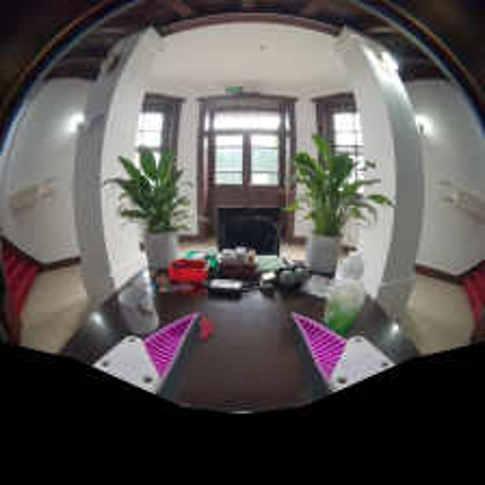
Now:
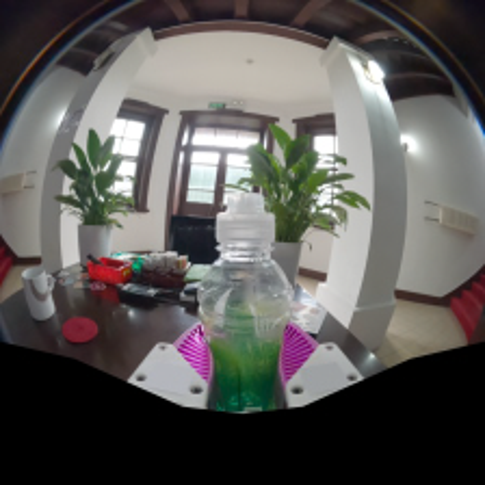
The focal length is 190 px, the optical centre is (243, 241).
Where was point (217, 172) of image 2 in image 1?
[242, 153]
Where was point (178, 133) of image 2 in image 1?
[199, 120]
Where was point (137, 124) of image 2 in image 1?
[155, 115]
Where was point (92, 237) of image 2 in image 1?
[161, 243]
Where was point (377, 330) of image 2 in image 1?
[399, 303]
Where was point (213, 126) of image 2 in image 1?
[233, 109]
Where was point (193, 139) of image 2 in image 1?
[215, 124]
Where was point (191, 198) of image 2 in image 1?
[220, 180]
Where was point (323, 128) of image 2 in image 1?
[342, 107]
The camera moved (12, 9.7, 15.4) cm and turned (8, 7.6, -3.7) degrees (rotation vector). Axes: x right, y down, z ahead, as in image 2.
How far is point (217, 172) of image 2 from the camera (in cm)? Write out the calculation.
Same point in image 1: (242, 153)
Lens distortion: too large to triangulate
Estimated depth ≈ 345.8 cm
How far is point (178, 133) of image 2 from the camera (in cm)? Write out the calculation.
Same point in image 1: (199, 120)
Lens distortion: too large to triangulate
Estimated depth ≈ 298.5 cm
